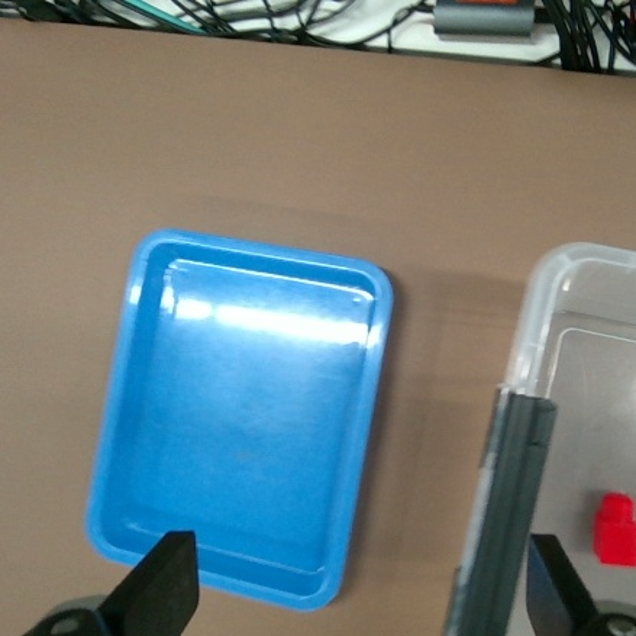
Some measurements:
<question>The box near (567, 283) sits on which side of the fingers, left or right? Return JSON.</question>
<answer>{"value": "right"}</answer>
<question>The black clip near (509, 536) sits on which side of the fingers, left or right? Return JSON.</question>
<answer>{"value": "right"}</answer>
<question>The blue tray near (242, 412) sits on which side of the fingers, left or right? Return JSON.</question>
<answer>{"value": "left"}</answer>
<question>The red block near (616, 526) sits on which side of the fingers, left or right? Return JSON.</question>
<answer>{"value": "right"}</answer>
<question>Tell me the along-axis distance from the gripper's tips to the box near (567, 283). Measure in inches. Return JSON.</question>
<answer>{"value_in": 8.5}</answer>
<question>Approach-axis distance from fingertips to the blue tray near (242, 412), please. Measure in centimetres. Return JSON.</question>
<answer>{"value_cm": 39.1}</answer>
